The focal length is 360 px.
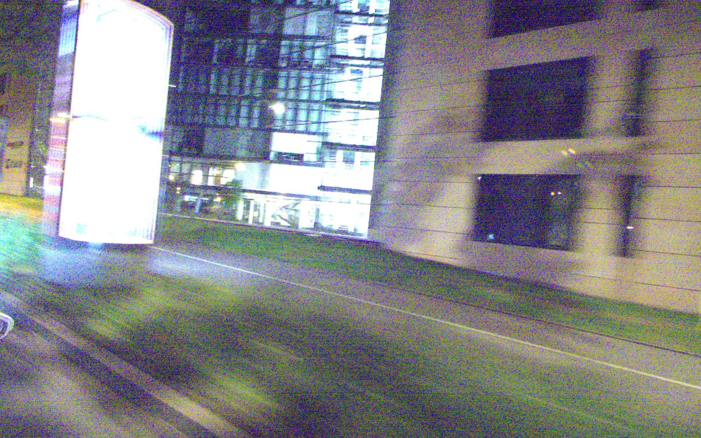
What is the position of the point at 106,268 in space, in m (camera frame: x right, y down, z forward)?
(-3.67, 0.58, 5.39)

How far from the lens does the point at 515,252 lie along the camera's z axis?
38.0ft

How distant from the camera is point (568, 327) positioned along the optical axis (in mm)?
6384

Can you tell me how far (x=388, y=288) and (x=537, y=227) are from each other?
20.2 ft

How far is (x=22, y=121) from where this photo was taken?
1416 inches

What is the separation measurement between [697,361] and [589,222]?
5959 mm

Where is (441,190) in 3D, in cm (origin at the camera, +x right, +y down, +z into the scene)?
(321, -134, 1300)

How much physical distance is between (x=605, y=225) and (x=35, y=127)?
1820 inches

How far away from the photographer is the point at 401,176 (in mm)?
13836

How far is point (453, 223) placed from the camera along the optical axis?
12708 mm

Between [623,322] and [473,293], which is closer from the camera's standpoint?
[623,322]

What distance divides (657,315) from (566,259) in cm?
418

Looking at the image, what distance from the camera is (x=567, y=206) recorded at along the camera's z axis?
1132 cm

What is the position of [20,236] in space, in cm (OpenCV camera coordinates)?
(-677, 15, 737)

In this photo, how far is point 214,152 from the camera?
41973 millimetres

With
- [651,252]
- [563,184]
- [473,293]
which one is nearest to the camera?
[473,293]

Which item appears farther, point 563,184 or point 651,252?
point 563,184

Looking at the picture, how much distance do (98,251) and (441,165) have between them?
35.1 ft

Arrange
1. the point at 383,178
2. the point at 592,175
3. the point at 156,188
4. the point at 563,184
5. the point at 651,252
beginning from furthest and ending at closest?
the point at 383,178 > the point at 563,184 > the point at 592,175 > the point at 651,252 > the point at 156,188

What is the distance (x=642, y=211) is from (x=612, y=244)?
3.69ft

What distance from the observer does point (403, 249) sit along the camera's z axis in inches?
538

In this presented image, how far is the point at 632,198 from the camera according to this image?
34.9ft

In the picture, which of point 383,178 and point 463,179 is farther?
point 383,178
